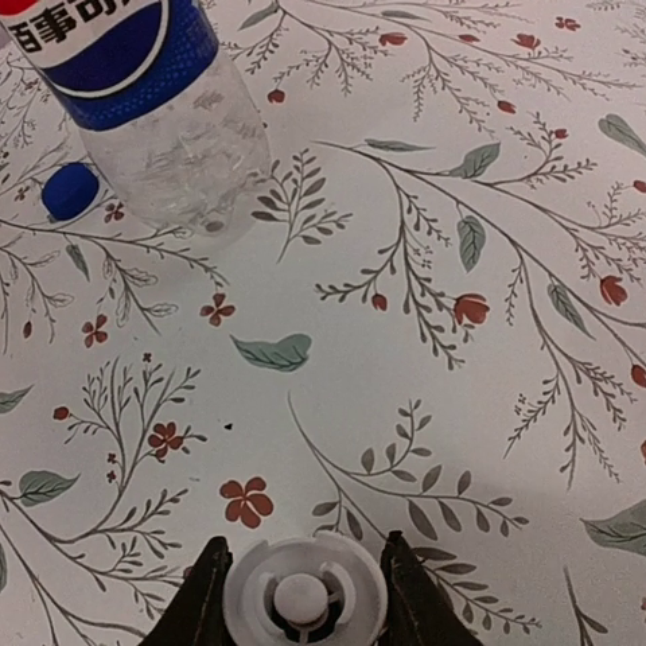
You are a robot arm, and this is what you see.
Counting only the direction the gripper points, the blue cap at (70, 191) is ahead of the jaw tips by 15.0cm.
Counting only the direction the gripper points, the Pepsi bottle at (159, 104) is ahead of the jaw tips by 7.2cm.
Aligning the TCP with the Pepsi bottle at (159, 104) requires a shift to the left.
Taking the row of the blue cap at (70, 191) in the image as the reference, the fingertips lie below it.
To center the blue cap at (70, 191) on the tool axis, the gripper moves 11.5cm to the left and 5.9cm up.
